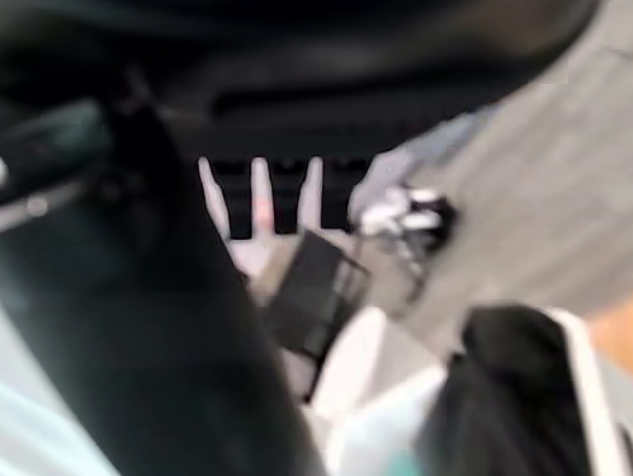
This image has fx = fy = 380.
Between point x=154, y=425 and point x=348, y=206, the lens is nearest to point x=154, y=425.
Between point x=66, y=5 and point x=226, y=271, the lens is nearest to point x=66, y=5.
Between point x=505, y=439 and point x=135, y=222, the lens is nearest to point x=135, y=222.
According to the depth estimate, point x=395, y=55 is 5.2 cm from the camera.
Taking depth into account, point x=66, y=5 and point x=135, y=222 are 3.2 cm apart.
